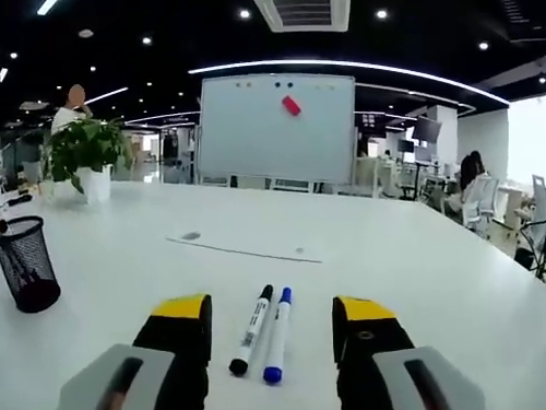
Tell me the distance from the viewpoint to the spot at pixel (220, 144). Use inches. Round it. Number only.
52
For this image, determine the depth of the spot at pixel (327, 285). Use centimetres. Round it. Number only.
29
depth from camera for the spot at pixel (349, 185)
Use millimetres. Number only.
1208
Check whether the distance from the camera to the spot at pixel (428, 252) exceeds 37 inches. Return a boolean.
false
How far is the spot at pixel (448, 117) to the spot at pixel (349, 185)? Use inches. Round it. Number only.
224
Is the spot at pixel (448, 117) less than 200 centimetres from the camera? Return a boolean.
false
